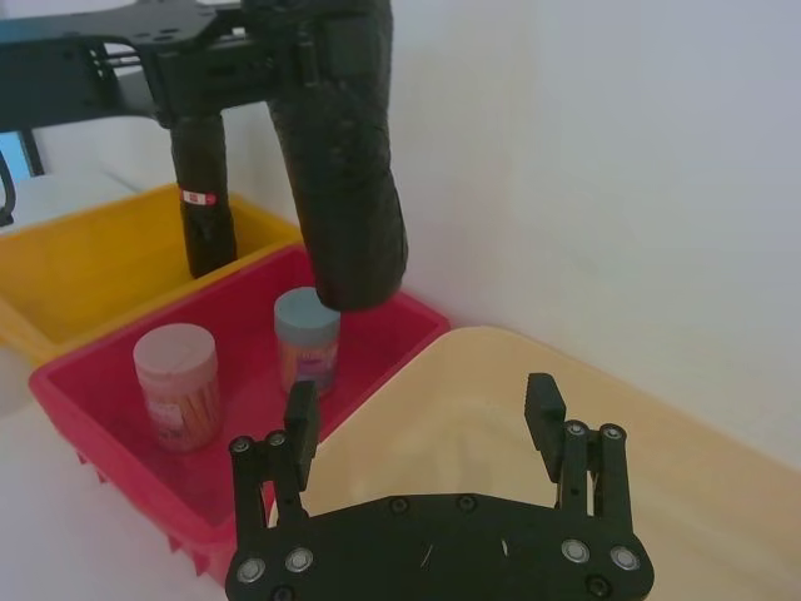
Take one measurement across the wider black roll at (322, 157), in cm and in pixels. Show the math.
Actual size ~ 4.2 cm
Edges: (285, 160), (389, 153)
Apparent size = sqrt((389 - 285)**2 + (160 - 153)**2) = 104 px
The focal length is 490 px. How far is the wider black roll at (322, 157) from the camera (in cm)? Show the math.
Depth = focal length * actual size / apparent size = 490 * 4.2 / 104 = 19.8 cm
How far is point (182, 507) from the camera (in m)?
0.246
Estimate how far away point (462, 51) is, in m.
0.323
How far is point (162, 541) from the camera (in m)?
0.297
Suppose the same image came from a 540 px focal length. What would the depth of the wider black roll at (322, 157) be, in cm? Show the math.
Depth = focal length * actual size / apparent size = 540 * 4.2 / 104 = 21.8 cm
